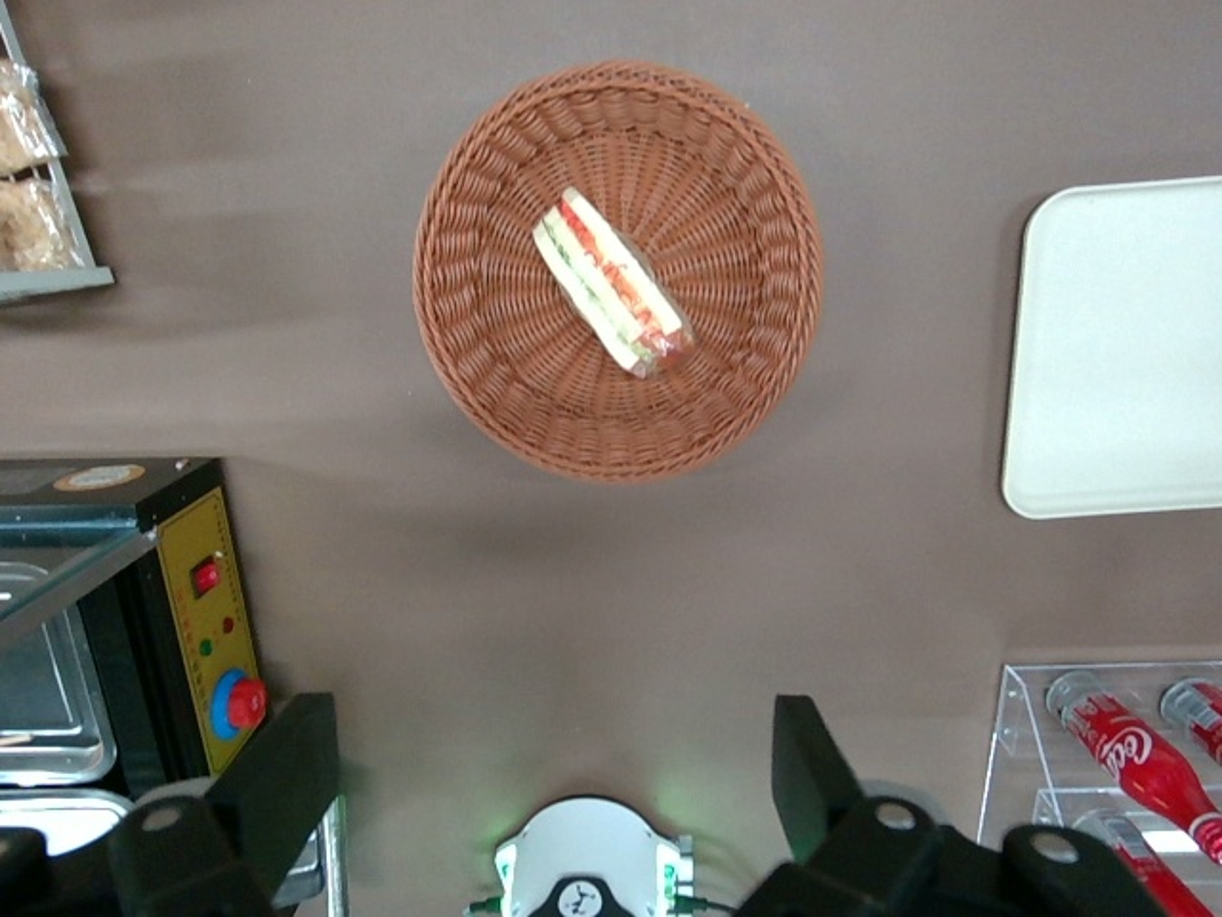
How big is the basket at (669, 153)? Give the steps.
Physical span ~ 29.0 cm
Opposite edges: (618, 62), (618, 480)
Span in pixels = 480 - 62 = 418 px
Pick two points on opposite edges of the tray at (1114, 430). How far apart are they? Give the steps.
Physical span ~ 26.6 cm
Opposite edges: (1112, 186), (1112, 512)
Span in pixels = 512 - 186 = 326 px
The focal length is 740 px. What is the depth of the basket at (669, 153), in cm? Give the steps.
Depth = focal length * physical span / span in pixels = 740 * 29.0 / 418 = 51.3 cm
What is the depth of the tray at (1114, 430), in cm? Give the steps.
Depth = focal length * physical span / span in pixels = 740 * 26.6 / 326 = 60.4 cm
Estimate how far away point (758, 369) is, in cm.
56.3
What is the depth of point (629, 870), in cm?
67.0
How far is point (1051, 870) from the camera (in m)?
0.091
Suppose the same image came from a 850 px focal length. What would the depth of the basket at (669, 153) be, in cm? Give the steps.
Depth = focal length * physical span / span in pixels = 850 * 29.0 / 418 = 59.0 cm
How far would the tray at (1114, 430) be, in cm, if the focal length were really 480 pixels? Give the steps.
Depth = focal length * physical span / span in pixels = 480 * 26.6 / 326 = 39.2 cm
